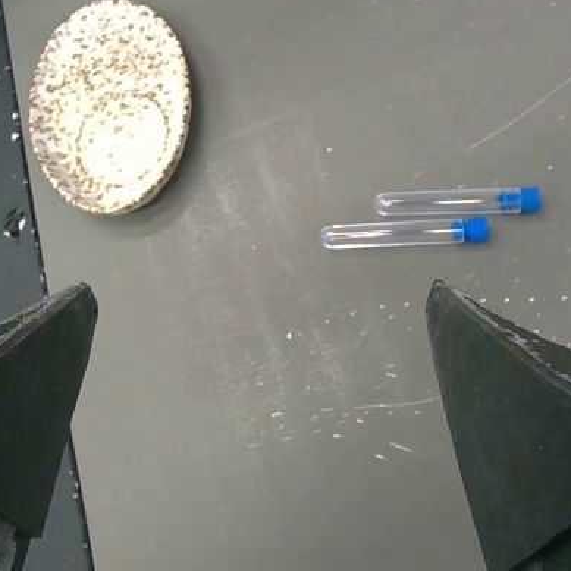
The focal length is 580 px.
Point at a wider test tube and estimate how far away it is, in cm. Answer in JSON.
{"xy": [517, 200], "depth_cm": 30.1}
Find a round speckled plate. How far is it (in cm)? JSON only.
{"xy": [109, 94], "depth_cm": 38.7}
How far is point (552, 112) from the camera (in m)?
0.32
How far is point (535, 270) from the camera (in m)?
0.29
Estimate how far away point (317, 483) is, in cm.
28.3
